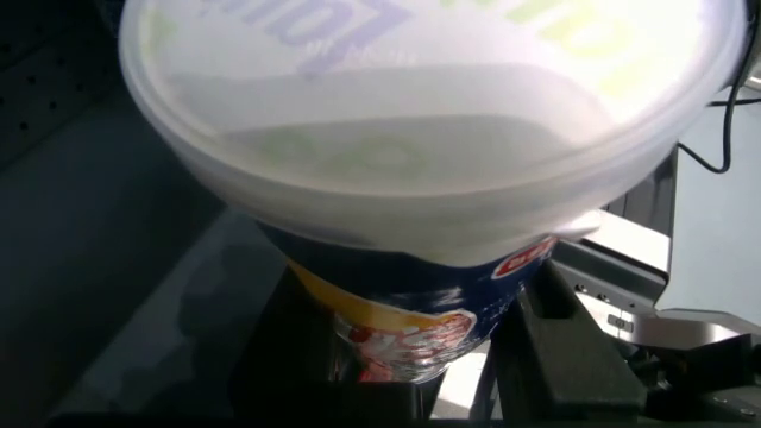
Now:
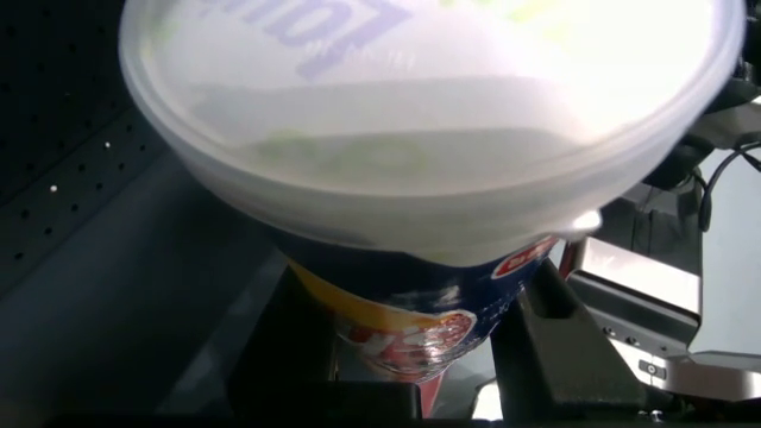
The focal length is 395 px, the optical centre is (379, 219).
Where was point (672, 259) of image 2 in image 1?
[645, 220]
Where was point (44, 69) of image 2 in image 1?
out of view
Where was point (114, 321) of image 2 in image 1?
[71, 247]
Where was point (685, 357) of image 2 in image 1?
[652, 313]
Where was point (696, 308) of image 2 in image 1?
[665, 267]
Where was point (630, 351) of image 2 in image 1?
[601, 306]
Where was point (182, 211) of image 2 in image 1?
[149, 138]
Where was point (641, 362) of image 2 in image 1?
[610, 316]
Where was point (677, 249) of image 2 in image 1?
[650, 210]
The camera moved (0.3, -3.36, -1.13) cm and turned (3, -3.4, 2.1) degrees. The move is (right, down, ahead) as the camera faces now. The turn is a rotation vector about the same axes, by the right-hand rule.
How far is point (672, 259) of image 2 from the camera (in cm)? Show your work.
In image 1: (645, 220)
Lens distortion: small
With the camera's turn undone = (645, 220) rotated by (-3, 3.4, -2.1) degrees = (681, 231)
Parallax in y = 231 − 259 = -28 px
Pixels from centre = 231 − 219 = 12 px
Depth = (focal length × move down − pixels from centre × move ahead) ÷ parallax = (395 × (-3.36) − 12 × (-1.13)) ÷ (-28) = (-1327.2 − (-13.56)) ÷ (-28) = -1313.64 ÷ (-28) = 46.9 cm
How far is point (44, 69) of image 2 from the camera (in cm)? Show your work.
In image 1: out of view, so can't triangulate
Estimated depth ≈ 26.1 cm
